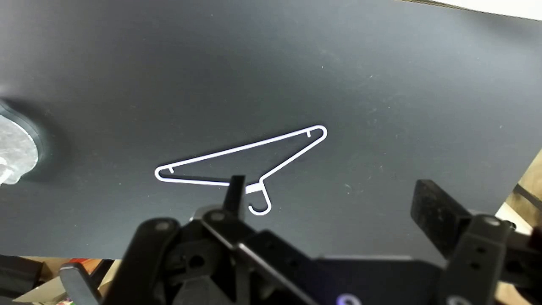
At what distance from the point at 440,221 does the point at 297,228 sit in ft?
2.27

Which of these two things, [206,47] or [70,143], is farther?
[70,143]

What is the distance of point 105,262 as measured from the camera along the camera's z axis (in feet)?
3.89

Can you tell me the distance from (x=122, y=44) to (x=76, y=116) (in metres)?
0.18

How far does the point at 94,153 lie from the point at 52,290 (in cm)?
133.0

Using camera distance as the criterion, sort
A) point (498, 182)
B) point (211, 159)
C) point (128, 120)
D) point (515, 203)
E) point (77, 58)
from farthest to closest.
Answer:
point (515, 203), point (498, 182), point (211, 159), point (128, 120), point (77, 58)

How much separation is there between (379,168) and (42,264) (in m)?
2.16

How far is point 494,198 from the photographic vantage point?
0.79 meters

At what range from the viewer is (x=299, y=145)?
670 millimetres

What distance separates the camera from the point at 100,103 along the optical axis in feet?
1.94

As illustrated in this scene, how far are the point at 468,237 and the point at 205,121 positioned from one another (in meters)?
0.57

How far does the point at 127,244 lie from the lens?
799 millimetres

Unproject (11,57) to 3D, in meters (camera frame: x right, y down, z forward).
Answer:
(-0.451, -0.167, 0.537)

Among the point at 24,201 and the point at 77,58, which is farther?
the point at 24,201

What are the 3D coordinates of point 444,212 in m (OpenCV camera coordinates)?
(0.073, 0.024, 0.131)

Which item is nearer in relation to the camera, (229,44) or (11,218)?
(229,44)

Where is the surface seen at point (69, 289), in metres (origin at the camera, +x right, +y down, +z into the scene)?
(-0.673, 0.447, 1.031)

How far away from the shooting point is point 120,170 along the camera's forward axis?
0.68 meters

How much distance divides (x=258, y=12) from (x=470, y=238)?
51.0 centimetres

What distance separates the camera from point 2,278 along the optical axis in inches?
70.63

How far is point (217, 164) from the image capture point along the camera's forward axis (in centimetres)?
68.2

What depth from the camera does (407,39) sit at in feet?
1.85

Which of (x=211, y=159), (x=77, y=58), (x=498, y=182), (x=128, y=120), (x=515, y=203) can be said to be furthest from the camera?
(x=515, y=203)
